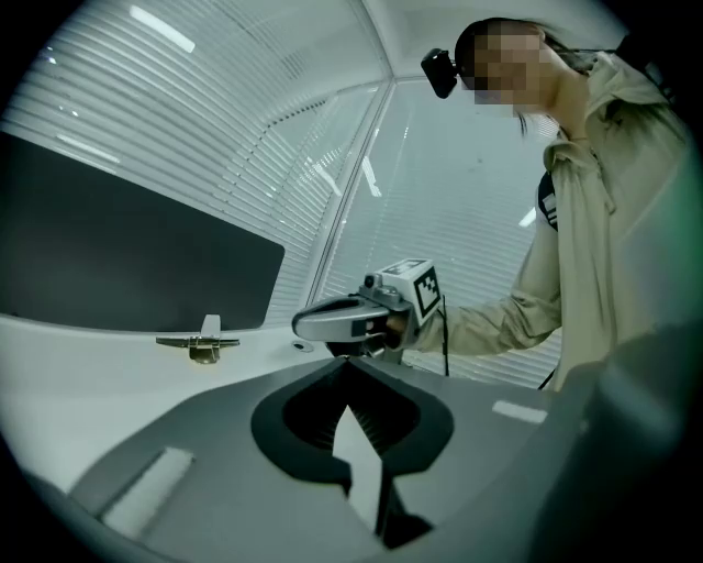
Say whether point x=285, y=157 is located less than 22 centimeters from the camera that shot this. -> No
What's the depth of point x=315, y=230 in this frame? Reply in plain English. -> The z-distance from the camera to point x=315, y=230 is 61.0 centimeters.
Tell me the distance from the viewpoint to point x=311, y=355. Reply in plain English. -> The z-distance from the camera to point x=311, y=355 is 40.0 centimeters.
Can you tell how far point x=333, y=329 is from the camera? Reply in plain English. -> From where the picture was taken, point x=333, y=329 is about 14.9 centimeters away.
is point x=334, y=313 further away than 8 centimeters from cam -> Yes
